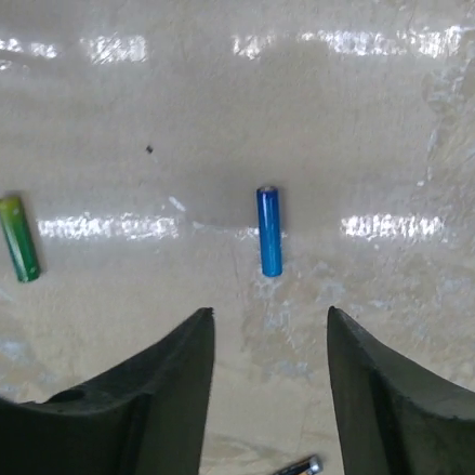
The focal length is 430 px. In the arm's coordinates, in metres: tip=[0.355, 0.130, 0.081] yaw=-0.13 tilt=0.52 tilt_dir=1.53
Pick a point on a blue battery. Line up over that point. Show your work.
Blue battery: at (266, 195)
Spot straight below the gripper: (277, 260)
Gap right in the picture ≈ -0.004 m
Gap up in the picture ≈ 0.033 m
Picture right, in the arm's axes = (cos(yaw), sin(yaw)) = (cos(-0.13), sin(-0.13)) = (0.992, -0.130)
Picture up, in the arm's axes = (-sin(yaw), cos(yaw)) = (0.130, 0.992)
Move = gap right × picture right + gap up × picture up = -0.004 × (0.992, -0.130) + 0.033 × (0.130, 0.992) = (0.000, 0.033) m
New position = tip + move = (0.355, 0.130) + (0.000, 0.033) = (0.355, 0.163) m
Distance to move = √(0.000² + 0.033²) = 0.033 m
Lined up before the move (within 0.02 m)? 0.033 ≥ 0.02, so no
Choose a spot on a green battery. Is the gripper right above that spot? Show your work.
Green battery: at (9, 206)
Spot straight below the gripper: (277, 260)
Gap right in the picture ≈ -0.127 m
Gap up in the picture ≈ 0.027 m
Picture right, in the arm's axes = (cos(yaw), sin(yaw)) = (cos(-0.13), sin(-0.13)) = (0.992, -0.130)
Picture up, in the arm's axes = (-sin(yaw), cos(yaw)) = (0.130, 0.992)
Move = gap right × picture right + gap up × picture up = -0.127 × (0.992, -0.130) + 0.027 × (0.130, 0.992) = (-0.122, 0.043) m
New position = tip + move = (0.355, 0.130) + (-0.122, 0.043) = (0.233, 0.173) m
Distance to move = √((-0.122)² + 0.043²) = 0.129 m
Lined up (within 0.02 m)? 0.129 ≥ 0.02, so no
